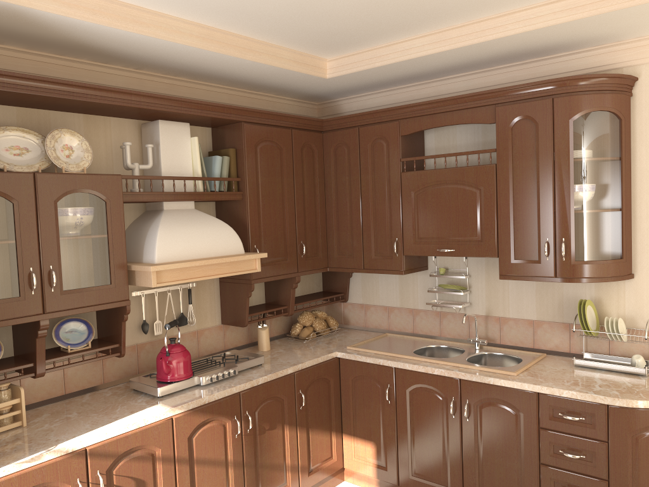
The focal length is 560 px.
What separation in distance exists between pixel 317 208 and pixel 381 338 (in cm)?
96

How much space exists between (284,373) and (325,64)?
1818 mm

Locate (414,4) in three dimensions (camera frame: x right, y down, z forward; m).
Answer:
(0.40, -1.06, 2.50)

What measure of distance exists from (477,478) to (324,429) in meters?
0.92

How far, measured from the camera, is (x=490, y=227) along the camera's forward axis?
3.08m

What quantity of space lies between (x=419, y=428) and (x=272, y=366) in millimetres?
890

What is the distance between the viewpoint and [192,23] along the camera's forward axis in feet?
8.52

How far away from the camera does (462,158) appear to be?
3.49 metres

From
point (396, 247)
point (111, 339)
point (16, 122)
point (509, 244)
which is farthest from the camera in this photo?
point (396, 247)

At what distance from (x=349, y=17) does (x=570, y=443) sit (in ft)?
7.32

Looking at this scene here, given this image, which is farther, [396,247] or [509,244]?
[396,247]

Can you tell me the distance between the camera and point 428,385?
307 centimetres

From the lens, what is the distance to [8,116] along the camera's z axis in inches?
101

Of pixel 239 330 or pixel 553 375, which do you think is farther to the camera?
pixel 239 330

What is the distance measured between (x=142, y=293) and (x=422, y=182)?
171 cm

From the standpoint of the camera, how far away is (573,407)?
8.47 feet

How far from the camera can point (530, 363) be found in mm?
2985

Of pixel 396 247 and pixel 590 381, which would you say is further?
pixel 396 247

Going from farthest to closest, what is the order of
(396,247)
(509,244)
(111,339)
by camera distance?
(396,247)
(509,244)
(111,339)

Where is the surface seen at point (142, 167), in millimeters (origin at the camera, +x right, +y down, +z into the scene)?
(-938, -390, 2893)

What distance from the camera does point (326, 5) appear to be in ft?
8.08

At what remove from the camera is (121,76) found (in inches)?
117

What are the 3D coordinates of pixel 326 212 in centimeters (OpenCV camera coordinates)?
(2, -21, 382)
